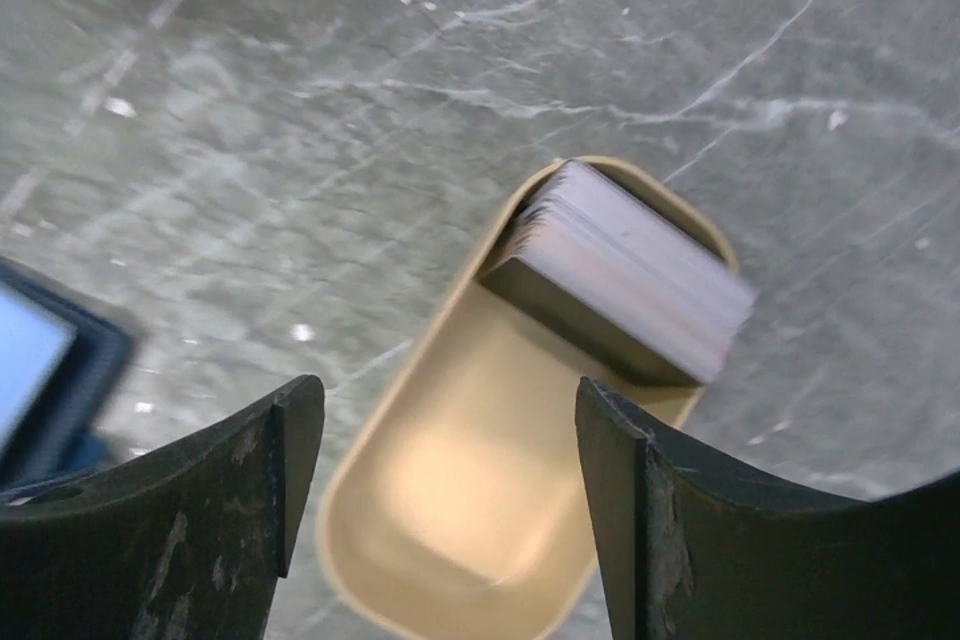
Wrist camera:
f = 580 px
Query: Looking at this frame, how far are the fingertips from the grained navy cover at 70,403?
Result: Around 17.0 cm to the grained navy cover at 70,403.
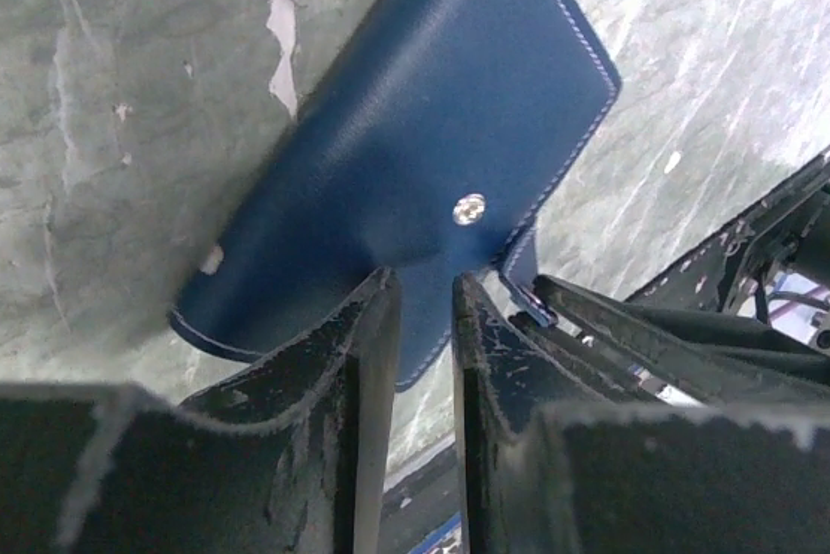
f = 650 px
Query: Looking at this frame, how far are the fingertips from the navy card holder at 467,93?
Result: Around 4.3 cm to the navy card holder at 467,93.
